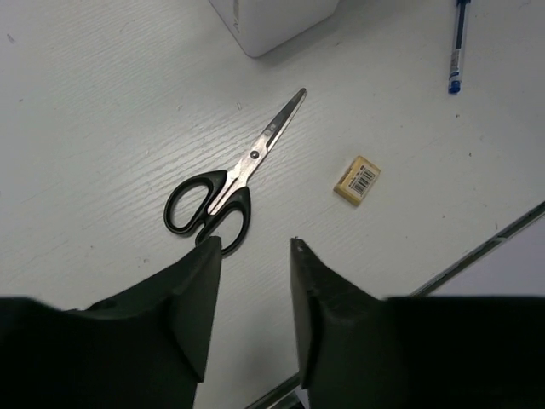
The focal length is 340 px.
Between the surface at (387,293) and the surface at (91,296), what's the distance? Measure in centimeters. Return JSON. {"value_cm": 23}
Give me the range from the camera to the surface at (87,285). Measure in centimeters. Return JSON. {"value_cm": 25}
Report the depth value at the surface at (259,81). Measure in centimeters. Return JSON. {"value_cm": 28}
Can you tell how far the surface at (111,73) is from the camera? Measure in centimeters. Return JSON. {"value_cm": 27}
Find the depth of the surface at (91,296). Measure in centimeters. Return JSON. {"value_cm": 25}
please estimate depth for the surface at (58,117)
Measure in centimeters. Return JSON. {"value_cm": 26}
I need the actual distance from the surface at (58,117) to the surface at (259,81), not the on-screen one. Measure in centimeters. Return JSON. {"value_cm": 16}
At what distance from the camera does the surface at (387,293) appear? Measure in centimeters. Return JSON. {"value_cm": 27}
